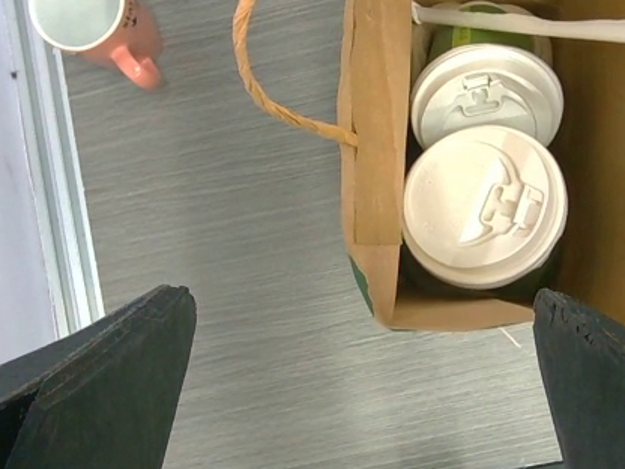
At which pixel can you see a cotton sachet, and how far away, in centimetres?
This image doesn't seem to have a cotton sachet in it.
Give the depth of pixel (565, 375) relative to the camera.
approximately 12.1 centimeters
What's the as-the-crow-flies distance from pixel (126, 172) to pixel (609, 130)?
approximately 37.0 centimeters
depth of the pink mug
approximately 44.4 centimeters
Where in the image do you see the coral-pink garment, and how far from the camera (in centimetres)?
I can't tell, because I don't see any coral-pink garment.
